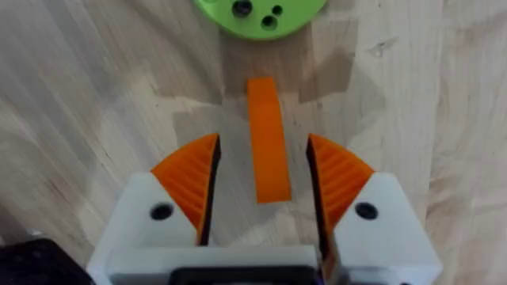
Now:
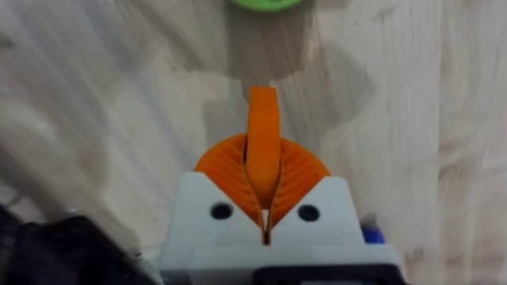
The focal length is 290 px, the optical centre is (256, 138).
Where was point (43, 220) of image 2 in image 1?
[1, 242]
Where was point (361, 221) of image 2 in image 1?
hidden
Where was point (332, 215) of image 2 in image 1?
on the gripper
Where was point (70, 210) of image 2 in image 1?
[32, 233]
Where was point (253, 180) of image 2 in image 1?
hidden
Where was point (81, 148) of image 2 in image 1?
[48, 169]
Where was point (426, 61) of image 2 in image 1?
[423, 98]
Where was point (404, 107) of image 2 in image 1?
[397, 143]
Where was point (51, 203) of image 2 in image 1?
[11, 226]
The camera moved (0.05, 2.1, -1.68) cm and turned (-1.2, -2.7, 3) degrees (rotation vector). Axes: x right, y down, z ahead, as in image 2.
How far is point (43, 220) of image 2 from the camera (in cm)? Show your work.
In image 1: (1, 242)
Lens distortion: small
With the camera's turn undone = (1, 242) rotated by (1.2, 2.7, -3) degrees = (31, 244)
Parallax in y = 244 - 220 = 24 px
Pixels from centre = 244 - 138 = 106 px
Depth = (focal length · move down - pixels from centre · move ahead) / parallax = (290 · 2.1 - 106 · (-1.68)) / 24 = (609 - (-178.08)) / 24 = 787.08 / 24 = 32.8 cm
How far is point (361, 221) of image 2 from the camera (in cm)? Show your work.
In image 1: hidden, so can't triangulate
Depth by eye ≈ 35.3 cm
